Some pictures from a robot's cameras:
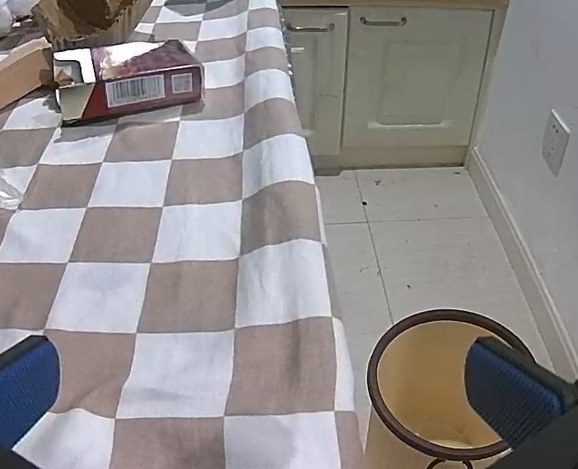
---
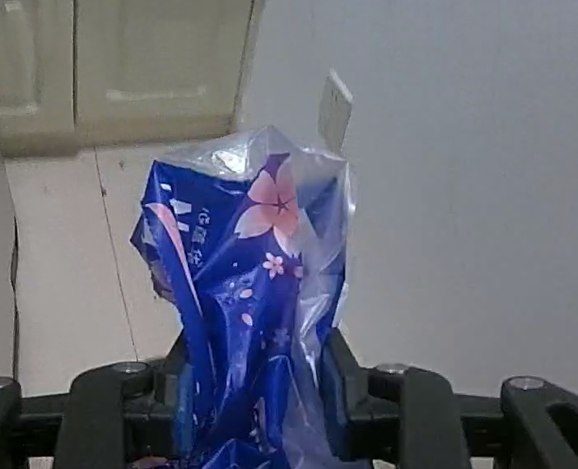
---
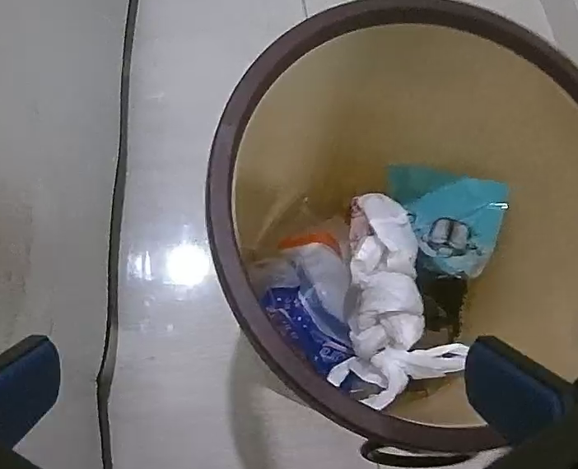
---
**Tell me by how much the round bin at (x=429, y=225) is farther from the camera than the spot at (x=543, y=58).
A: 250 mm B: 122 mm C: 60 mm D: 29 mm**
B

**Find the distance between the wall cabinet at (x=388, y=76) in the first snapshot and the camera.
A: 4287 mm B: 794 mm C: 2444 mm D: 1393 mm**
D

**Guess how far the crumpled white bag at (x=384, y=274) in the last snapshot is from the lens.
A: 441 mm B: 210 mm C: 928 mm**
A

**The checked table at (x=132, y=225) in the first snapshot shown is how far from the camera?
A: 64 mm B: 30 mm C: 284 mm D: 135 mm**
C

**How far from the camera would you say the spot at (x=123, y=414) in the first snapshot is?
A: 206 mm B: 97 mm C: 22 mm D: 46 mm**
A

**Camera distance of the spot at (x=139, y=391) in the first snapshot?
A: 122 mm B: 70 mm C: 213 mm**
C

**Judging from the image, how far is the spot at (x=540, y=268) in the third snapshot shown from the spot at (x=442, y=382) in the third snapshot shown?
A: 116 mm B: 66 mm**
A

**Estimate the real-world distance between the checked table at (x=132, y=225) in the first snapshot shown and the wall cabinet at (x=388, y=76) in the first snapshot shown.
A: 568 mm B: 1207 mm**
B

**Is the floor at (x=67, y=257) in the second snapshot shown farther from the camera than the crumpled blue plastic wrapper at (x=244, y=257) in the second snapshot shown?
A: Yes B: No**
A

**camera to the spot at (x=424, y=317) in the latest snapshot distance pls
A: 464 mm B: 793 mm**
A

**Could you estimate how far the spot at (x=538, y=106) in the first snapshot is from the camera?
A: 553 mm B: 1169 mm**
B

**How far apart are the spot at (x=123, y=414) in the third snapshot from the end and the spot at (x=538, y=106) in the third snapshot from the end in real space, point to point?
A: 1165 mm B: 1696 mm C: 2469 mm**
A

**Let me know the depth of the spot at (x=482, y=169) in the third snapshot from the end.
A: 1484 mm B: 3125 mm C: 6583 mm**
A

